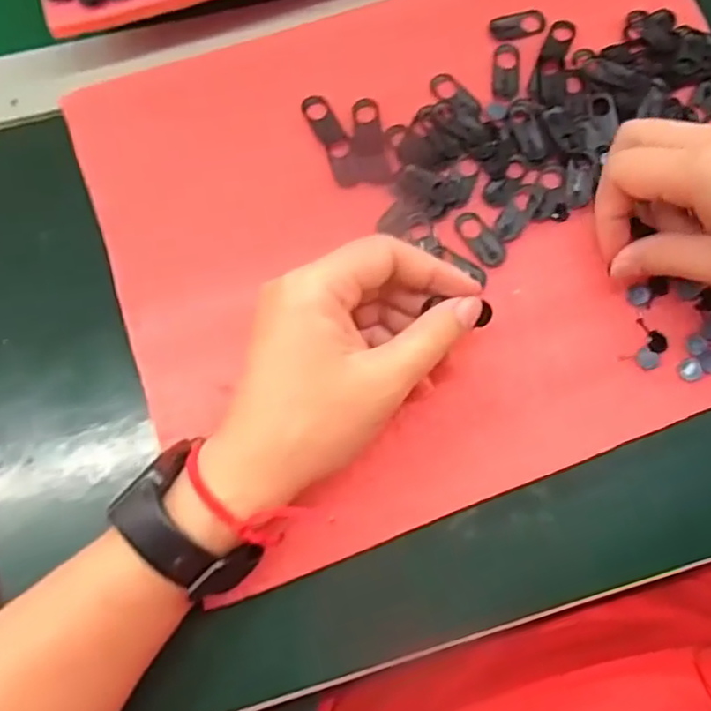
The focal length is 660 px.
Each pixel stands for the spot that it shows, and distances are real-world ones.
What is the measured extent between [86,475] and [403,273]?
174 millimetres

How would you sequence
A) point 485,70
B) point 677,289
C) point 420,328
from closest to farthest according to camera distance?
1. point 420,328
2. point 677,289
3. point 485,70

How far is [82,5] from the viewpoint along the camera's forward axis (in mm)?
332

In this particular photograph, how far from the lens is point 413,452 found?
0.308m

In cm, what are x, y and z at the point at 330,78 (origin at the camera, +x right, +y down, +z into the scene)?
(-1.3, -14.6, 34.3)

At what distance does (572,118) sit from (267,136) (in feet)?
0.521

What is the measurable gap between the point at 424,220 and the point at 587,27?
14.6 cm

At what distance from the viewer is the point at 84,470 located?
330 millimetres

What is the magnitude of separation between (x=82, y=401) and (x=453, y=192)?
0.204 m

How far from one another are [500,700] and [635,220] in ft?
0.799

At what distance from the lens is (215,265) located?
33.5cm

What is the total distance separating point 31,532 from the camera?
33.0cm

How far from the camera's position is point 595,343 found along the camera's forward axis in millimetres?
305

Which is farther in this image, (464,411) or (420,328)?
(464,411)

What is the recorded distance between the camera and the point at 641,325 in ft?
0.997

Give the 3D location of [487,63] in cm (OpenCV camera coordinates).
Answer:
(7.1, -15.7, 33.6)

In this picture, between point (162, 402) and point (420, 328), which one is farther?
point (162, 402)

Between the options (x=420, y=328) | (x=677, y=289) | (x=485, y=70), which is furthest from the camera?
(x=485, y=70)

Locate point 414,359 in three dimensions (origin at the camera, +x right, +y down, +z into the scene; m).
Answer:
(0.024, 0.001, 0.259)

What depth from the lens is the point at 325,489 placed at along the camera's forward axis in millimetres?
312

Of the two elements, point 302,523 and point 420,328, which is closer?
point 420,328

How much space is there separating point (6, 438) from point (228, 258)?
5.05 inches

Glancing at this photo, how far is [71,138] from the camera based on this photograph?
0.354m
